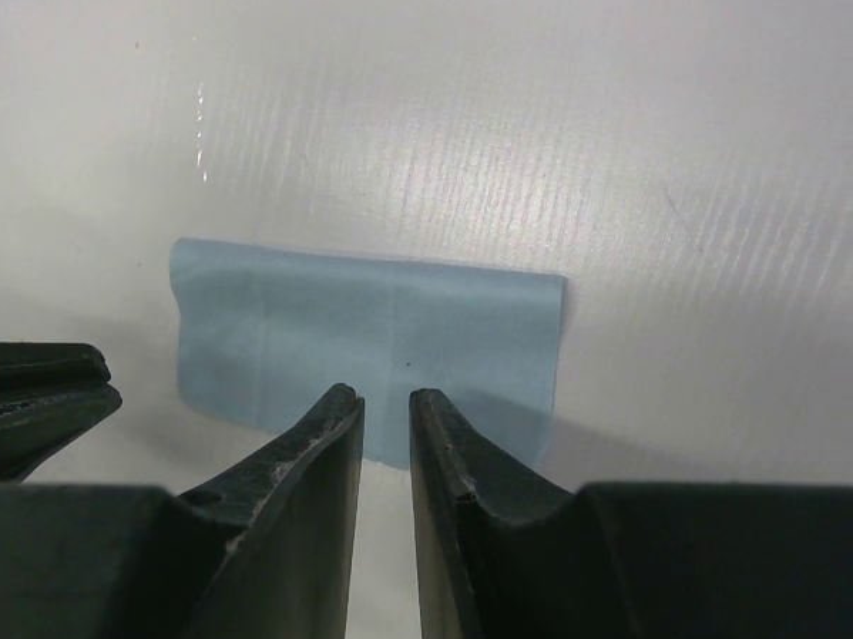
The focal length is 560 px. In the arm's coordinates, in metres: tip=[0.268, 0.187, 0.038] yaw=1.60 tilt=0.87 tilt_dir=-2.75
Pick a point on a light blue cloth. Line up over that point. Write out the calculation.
Light blue cloth: at (281, 325)
Spot straight below the gripper: (423, 384)
Gap right in the image ≈ -0.053 m
Gap up in the image ≈ 0.018 m
Image right, in the arm's axes = (cos(yaw), sin(yaw)) = (cos(1.60), sin(1.60)) = (-0.029, 1.000)
Image up, in the arm's axes = (-sin(yaw), cos(yaw)) = (-1.000, -0.029)
Move = gap right × image right + gap up × image up = -0.053 × (-0.029, 1.000) + 0.018 × (-1.000, -0.029) = (-0.016, -0.054) m
Goal = tip + move = (0.268, 0.187) + (-0.016, -0.054) = (0.252, 0.133) m
Distance to move = √((-0.016)² + (-0.054)²) = 0.056 m
Lined up to begin with (within 0.02 m)? 0.056 ≥ 0.02, so no
